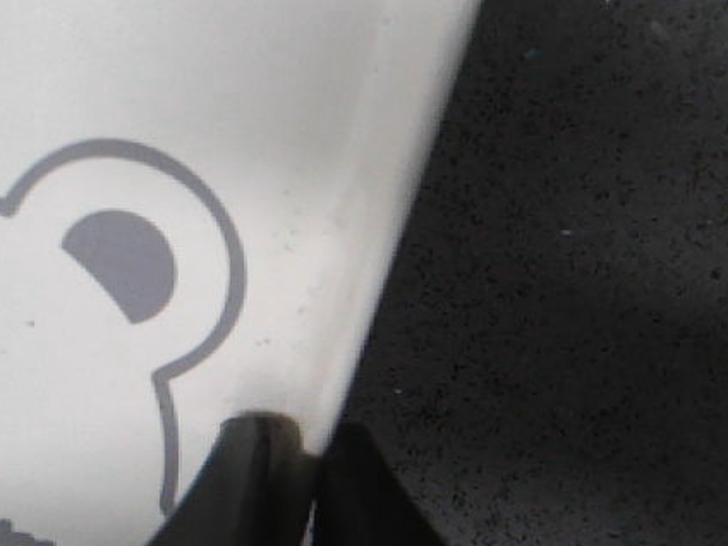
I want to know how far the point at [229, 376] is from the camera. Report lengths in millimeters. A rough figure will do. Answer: 114 mm
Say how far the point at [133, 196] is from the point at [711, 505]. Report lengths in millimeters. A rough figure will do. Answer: 203 mm
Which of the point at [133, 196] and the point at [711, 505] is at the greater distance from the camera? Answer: the point at [711, 505]
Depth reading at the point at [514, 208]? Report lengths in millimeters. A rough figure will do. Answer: 258 mm
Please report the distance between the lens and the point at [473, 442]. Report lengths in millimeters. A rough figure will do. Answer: 252 mm
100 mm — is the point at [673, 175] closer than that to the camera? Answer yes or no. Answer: no
